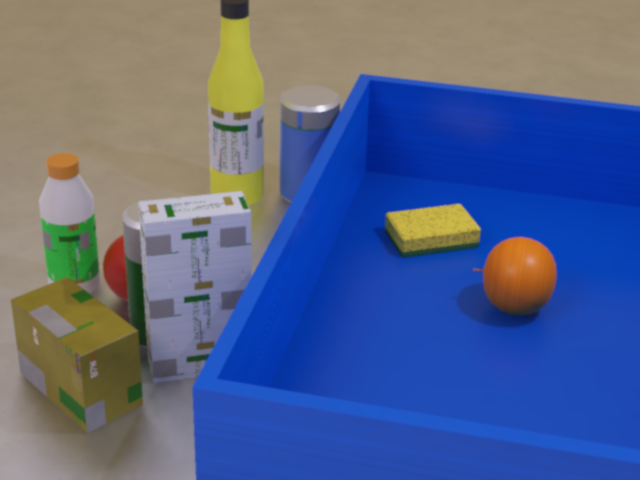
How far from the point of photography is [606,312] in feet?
3.765

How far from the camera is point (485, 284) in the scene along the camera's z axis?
3.678 ft

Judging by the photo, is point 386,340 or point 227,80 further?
point 227,80

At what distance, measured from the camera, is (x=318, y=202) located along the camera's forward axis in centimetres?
113.5

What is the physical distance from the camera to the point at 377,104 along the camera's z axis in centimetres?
134.5

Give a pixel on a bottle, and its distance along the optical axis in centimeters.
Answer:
(236, 109), 125.6 centimeters

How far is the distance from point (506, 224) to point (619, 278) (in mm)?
147

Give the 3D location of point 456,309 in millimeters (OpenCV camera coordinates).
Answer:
(133, 68, 1145)

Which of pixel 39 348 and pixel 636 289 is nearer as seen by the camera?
pixel 39 348

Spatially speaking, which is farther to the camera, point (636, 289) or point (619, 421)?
point (636, 289)

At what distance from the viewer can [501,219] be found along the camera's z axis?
130.0 centimetres

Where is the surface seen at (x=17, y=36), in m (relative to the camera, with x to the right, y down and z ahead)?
(-0.449, -0.302, 1.743)

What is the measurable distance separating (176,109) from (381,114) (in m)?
0.319

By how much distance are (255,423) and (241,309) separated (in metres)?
0.114

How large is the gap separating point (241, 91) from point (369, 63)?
476mm

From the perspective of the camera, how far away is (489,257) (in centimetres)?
112.2

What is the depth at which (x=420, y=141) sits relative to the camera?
53.37 inches

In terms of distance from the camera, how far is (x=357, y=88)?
130.9 cm
